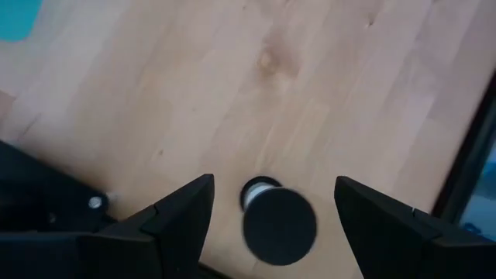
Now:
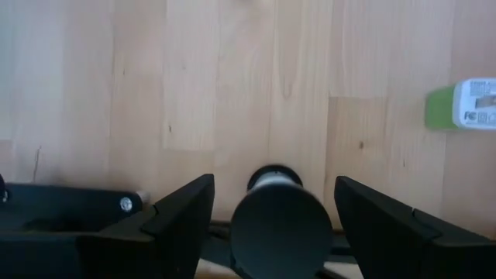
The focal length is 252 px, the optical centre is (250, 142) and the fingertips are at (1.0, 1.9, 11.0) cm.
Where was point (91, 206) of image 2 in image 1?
[62, 191]
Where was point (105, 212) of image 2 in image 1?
[74, 204]
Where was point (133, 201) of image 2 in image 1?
[103, 201]
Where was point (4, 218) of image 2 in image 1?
out of view
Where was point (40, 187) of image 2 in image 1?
[15, 149]
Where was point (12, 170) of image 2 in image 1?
[2, 122]
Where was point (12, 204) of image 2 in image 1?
out of view
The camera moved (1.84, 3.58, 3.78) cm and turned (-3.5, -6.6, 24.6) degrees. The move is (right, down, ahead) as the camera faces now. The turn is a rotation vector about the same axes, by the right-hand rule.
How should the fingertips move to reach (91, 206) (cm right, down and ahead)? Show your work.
Match in image 1: (62, 191)
Lens distortion: small
Without the rotation = (62, 191) rotated by (3.5, 6.6, -24.6) degrees = (136, 234)
Parallax in x = 136 − 91 = 45 px
Pixels from centre = 136 − 250 = -114 px
Depth = (focal length × move right − pixels from centre × move ahead) / parallax = (252 × 1.84 − (-114) × 3.78) / 45 = (463.68 − (-430.92)) / 45 = 894.6 / 45 = 19.9 cm
Right of the camera ≈ -12.7 cm
Down from the camera ≈ 5.2 cm
From the fingertips = (right, down, depth) − fingertips = (-12.7, 5.2, 19.9) − (1.0, 1.9, 11.0) = (-13.7, 3.3, 8.9) cm
Would closing now pinch that exact spot? no
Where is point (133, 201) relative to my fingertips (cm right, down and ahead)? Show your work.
Match in image 1: (103, 201)
Lens distortion: small
Without the rotation = (103, 201) rotated by (3.5, 6.6, -24.6) degrees = (172, 229)
Parallax in x = 172 − 133 = 39 px
Pixels from centre = 172 − 250 = -78 px
Depth = (focal length × move right − pixels from centre × move ahead) / parallax = (252 × 1.84 − (-78) × 3.78) / 39 = (463.68 − (-294.84)) / 39 = 758.52 / 39 = 19.4 cm
Right of the camera = (x − centre x) × depth / focal length = (133 − 250) × 19.4 / 252 = -9.0 cm
Down from the camera = (y − centre y) × depth / focal length = (201 − 142) × 19.4 / 252 = 4.5 cm
From the fingertips = (right, down, depth) − fingertips = (-9.0, 4.5, 19.4) − (1.0, 1.9, 11.0) = (-10.0, 2.6, 8.4) cm
Would closing now pinch that exact spot? no
